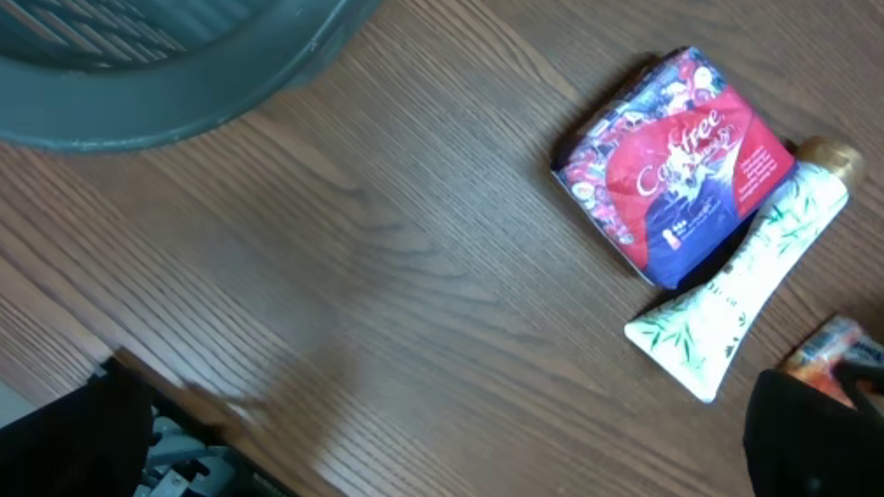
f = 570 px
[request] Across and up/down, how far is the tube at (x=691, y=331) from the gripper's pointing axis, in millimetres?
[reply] Right 178 millimetres and down 188 millimetres
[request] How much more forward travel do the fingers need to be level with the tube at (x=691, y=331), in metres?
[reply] 0.250 metres
